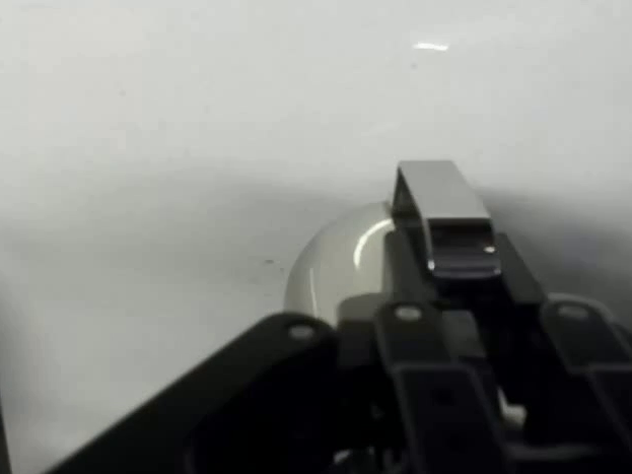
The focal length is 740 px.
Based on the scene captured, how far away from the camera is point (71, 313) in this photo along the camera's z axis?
0.304 m

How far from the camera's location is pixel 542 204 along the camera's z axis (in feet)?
0.828

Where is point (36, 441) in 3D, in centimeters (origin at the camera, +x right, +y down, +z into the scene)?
(-12.7, 9.3, 34.4)

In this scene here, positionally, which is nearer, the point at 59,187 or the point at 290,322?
the point at 290,322

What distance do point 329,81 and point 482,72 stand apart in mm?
49

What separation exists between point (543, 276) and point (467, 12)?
0.323 ft

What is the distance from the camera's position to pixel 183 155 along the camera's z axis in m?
0.262

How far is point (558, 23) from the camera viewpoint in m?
0.223

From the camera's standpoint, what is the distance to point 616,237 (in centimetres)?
25.5

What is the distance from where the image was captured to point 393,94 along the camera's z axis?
241mm

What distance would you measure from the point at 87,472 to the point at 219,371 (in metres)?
0.025

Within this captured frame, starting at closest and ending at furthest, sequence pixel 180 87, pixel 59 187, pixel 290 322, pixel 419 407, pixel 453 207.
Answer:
pixel 419 407
pixel 290 322
pixel 453 207
pixel 180 87
pixel 59 187

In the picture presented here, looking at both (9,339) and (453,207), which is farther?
(9,339)

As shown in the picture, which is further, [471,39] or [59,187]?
[59,187]

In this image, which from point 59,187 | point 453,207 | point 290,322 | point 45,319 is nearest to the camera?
point 290,322

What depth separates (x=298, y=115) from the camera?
24.9 cm

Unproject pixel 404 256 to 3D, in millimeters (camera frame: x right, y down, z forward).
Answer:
(18, 4, 155)

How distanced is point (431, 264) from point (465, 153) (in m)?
0.108

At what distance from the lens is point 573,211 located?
9.93 inches

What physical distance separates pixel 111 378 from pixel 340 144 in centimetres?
14.8

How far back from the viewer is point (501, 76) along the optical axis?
0.233m

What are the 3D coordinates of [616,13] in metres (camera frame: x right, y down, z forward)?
(0.089, -0.066, 0.219)

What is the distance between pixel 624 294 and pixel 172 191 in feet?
0.541
